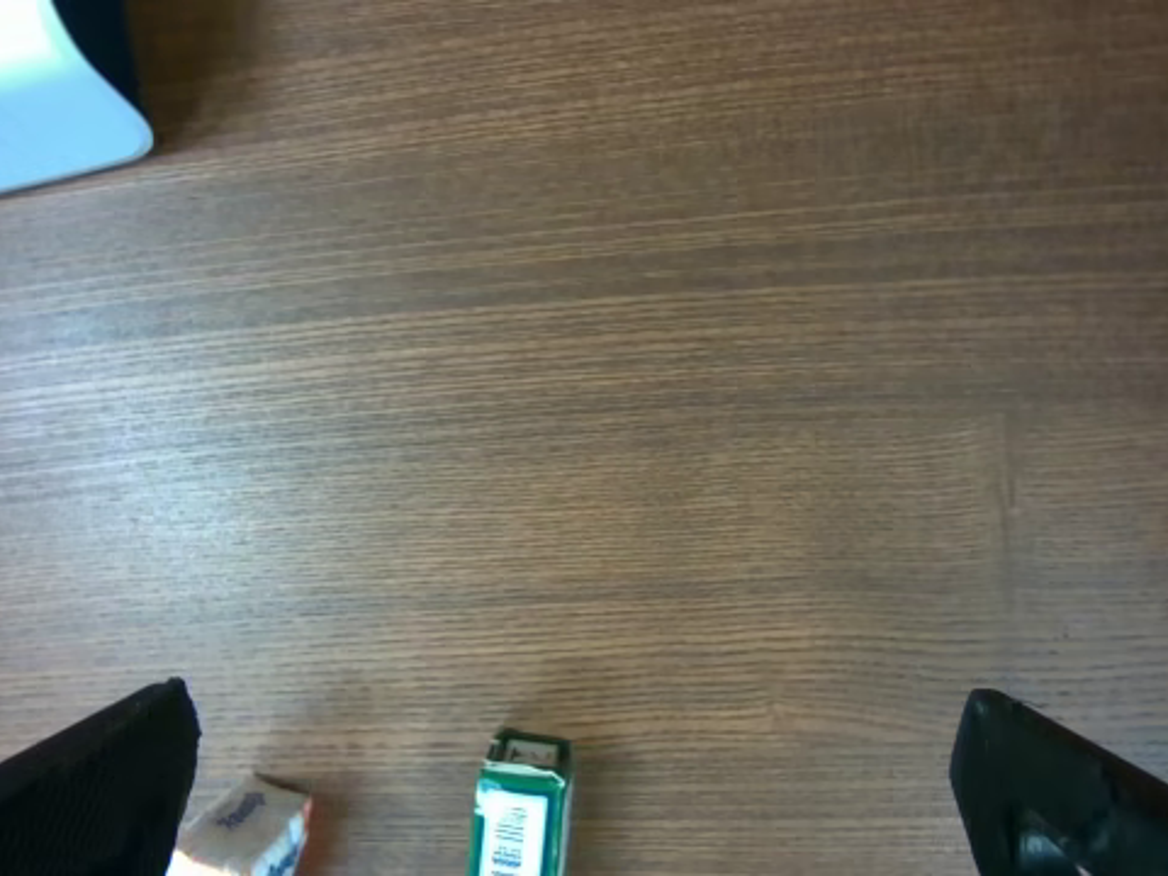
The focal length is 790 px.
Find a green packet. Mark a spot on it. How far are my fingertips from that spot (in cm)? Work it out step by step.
Where the fingertips would meet: pixel (572, 726), depth: about 9.5 cm
Green packet: pixel (524, 777), depth: about 22.8 cm
Ahead = object depth - fingertip depth = 22.8 - 9.5 = 13.3 cm
Right of the fingertips: about -1.4 cm
Down from the fingertips: about 6.4 cm
Straight-line distance = sqrt(ahead^2 + right^2 + down^2) = sqrt(13.3^2 + (-1.4)^2 + 6.4^2) = 14.8 cm
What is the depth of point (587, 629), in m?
0.259
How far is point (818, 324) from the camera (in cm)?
25.5
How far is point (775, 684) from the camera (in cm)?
25.3
